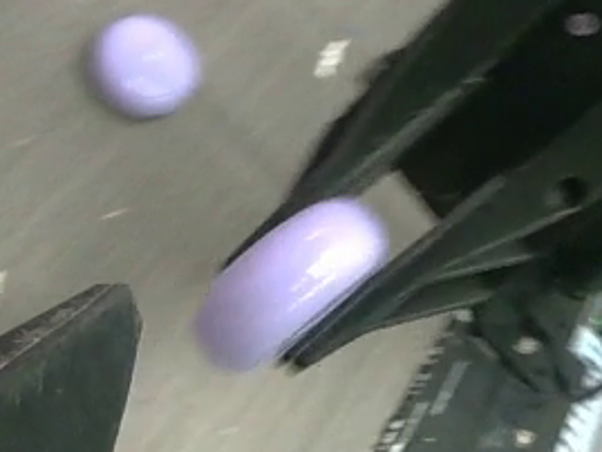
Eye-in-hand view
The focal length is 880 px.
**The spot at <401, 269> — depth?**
21.5 centimetres

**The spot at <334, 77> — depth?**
51.2 centimetres

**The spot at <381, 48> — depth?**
54.0 centimetres

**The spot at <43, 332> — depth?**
12.2 centimetres

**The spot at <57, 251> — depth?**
39.5 centimetres

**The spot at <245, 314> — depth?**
19.1 centimetres

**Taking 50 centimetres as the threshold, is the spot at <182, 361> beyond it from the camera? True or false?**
false

